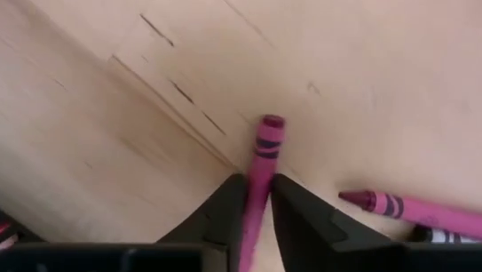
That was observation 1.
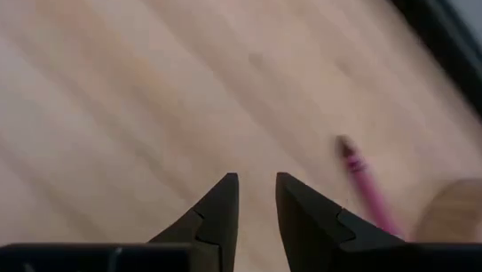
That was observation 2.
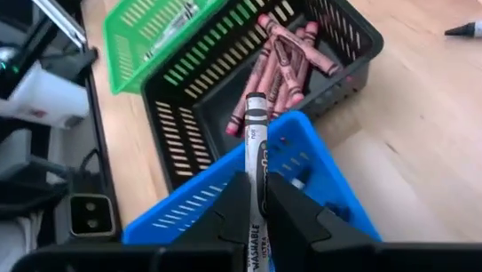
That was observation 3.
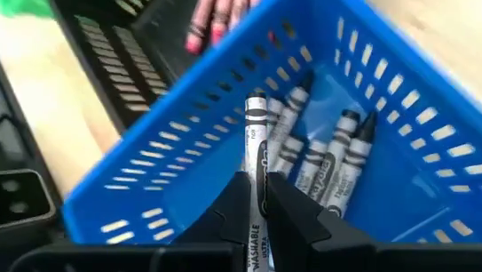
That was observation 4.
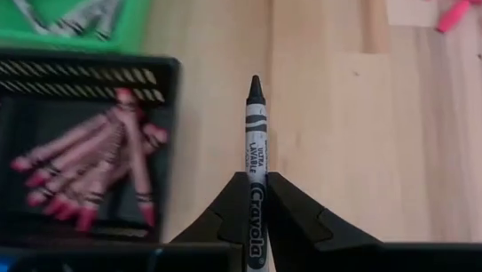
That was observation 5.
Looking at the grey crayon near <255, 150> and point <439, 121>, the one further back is point <439, 121>.
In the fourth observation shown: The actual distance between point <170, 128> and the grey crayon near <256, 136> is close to four centimetres.
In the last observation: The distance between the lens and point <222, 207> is eight centimetres.
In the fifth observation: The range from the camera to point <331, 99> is twenty-two centimetres.
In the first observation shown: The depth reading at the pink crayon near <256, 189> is ten centimetres.
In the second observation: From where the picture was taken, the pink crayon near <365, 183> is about eighteen centimetres away.
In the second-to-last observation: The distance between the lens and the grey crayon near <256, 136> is eleven centimetres.
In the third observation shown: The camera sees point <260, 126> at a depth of eleven centimetres.
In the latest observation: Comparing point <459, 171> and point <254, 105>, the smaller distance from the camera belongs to point <254, 105>.
